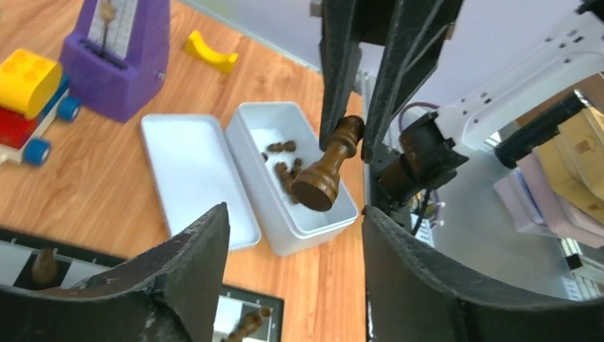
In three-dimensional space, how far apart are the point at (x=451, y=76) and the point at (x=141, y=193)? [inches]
26.5 in

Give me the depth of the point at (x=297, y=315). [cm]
40.5 cm

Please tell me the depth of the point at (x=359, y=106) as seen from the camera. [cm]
71.1 cm

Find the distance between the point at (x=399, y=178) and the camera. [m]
0.560 m

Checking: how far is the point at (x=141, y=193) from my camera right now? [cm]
39.6 cm

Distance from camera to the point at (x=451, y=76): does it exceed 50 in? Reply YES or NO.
NO

